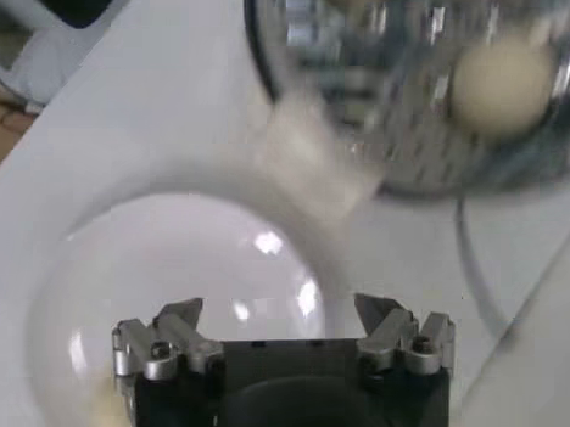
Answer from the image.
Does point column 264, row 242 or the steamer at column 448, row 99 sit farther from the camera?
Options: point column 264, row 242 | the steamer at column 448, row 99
point column 264, row 242
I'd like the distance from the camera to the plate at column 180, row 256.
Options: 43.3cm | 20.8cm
43.3cm
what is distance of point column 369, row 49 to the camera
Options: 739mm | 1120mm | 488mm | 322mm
322mm
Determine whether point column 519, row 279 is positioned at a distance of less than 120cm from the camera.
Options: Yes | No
Yes
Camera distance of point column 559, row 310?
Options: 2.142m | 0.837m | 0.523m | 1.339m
0.523m
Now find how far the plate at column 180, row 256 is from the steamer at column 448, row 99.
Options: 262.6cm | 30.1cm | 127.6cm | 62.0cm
30.1cm
